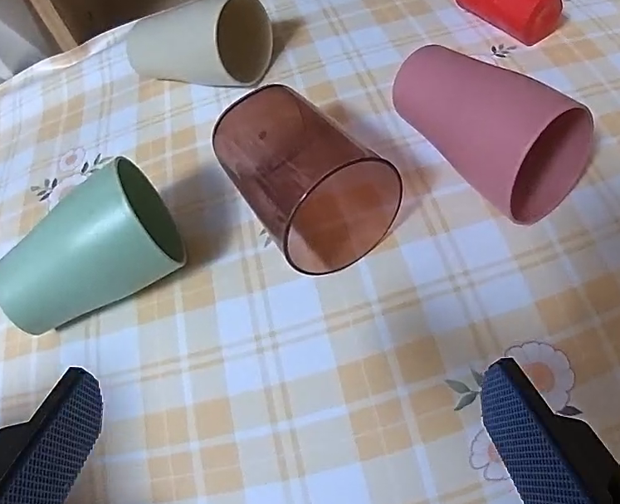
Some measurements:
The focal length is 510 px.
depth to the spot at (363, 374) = 24 cm
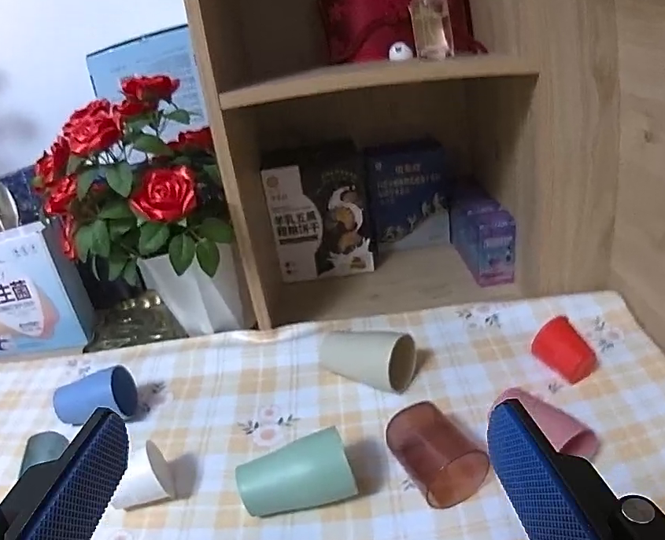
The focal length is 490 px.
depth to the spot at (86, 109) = 57 cm
